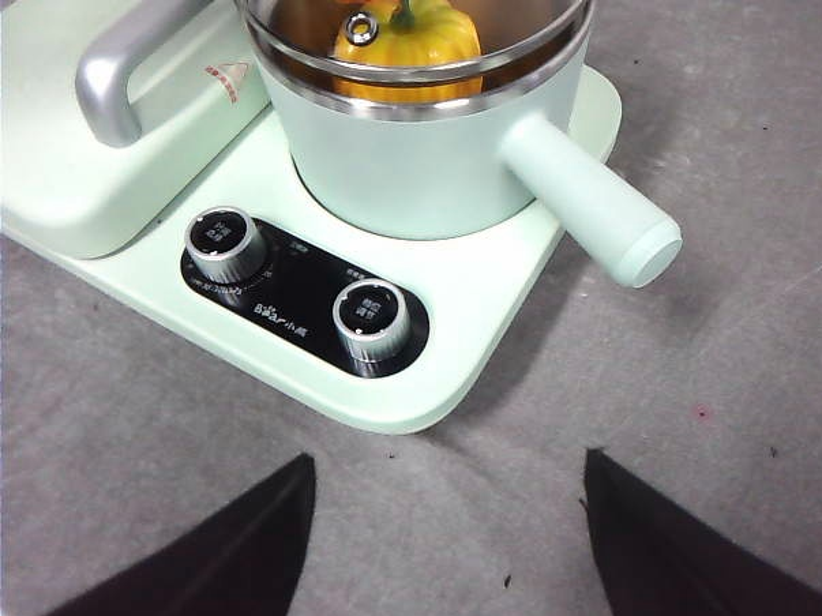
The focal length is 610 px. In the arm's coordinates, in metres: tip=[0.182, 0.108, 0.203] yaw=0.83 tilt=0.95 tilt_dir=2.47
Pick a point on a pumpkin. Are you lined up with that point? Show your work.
Pumpkin: at (411, 38)
Where the gripper would land if lowered vertically: (481, 614)
Gap right in the image ≈ -0.025 m
Gap up in the image ≈ 0.247 m
Image right, in the arm's axes = (cos(yaw), sin(yaw)) = (cos(0.83), sin(0.83)) = (0.675, 0.738)
Image up, in the arm's axes = (-sin(yaw), cos(yaw)) = (-0.738, 0.675)
Move = gap right × image right + gap up × image up = -0.025 × (0.675, 0.738) + 0.247 × (-0.738, 0.675) = (-0.199, 0.148) m
Target = tip + move = (0.182, 0.108) + (-0.199, 0.148) = (-0.017, 0.256) m
Length of the move = √((-0.199)² + 0.148²) = 0.248 m
Lined up (within 0.02 m)? 0.248 ≥ 0.02, so no
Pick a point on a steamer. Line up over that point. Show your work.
Steamer: at (411, 164)
Where the gripper would land if lowered vertically: (481, 614)
Gap right in the image ≈ -0.022 m
Gap up in the image ≈ 0.159 m
Image right, in the arm's axes = (cos(yaw), sin(yaw)) = (cos(0.83), sin(0.83)) = (0.675, 0.738)
Image up, in the arm's axes = (-sin(yaw), cos(yaw)) = (-0.738, 0.675)
Move = gap right × image right + gap up × image up = -0.022 × (0.675, 0.738) + 0.159 × (-0.738, 0.675) = (-0.132, 0.091) m
Target = tip + move = (0.182, 0.108) + (-0.132, 0.091) = (0.050, 0.199) m
Length of the move = √((-0.132)² + 0.091²) = 0.160 m
Lined up already (within 0.02 m)? 0.160 ≥ 0.02, so no
